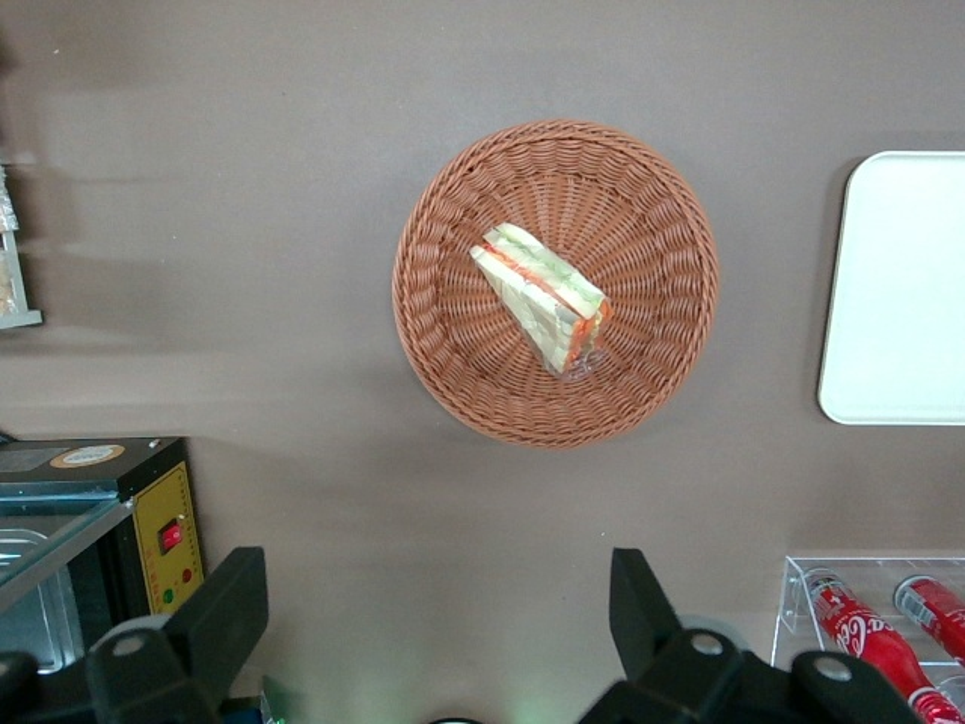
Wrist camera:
Prompt: Estimate the gripper-frame move that brings the fingertips to the wrapped sandwich at 540,297. Report lengths in cm. Number only. Use signs: + is right and up and forward.
Response: +5.8, +5.8, +32.7

